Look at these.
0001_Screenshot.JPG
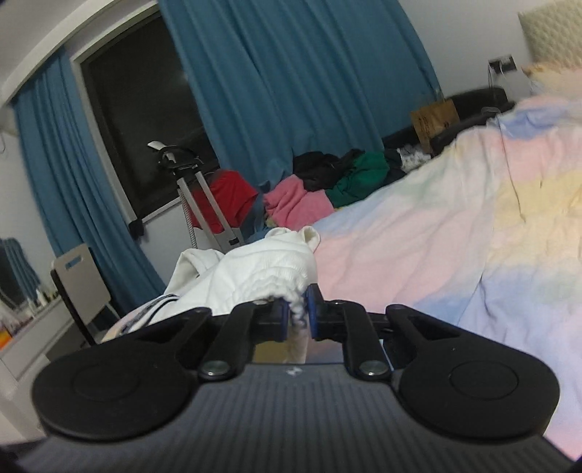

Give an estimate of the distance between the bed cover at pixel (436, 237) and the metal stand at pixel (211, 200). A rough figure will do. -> 1.1 m.
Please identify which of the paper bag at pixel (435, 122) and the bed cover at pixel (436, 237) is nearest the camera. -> The bed cover.
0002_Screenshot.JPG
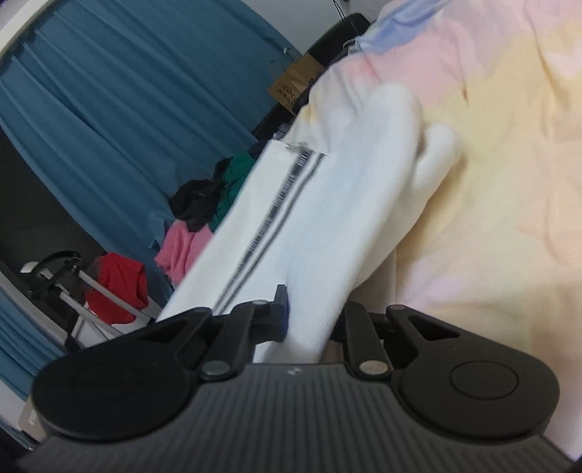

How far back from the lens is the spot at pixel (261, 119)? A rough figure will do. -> 1.4 m.
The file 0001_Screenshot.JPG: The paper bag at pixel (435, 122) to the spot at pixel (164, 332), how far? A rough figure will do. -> 1.6 m.
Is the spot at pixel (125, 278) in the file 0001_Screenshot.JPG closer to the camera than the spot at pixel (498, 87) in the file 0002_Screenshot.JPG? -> Nope.
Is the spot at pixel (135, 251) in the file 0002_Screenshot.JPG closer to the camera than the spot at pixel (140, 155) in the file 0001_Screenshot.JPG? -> Yep.
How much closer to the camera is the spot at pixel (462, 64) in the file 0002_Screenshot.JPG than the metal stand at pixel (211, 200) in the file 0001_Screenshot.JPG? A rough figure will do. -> 1.1 m.
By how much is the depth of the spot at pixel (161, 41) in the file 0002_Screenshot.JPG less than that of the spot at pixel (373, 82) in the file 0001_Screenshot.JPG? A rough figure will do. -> 0.4 m.
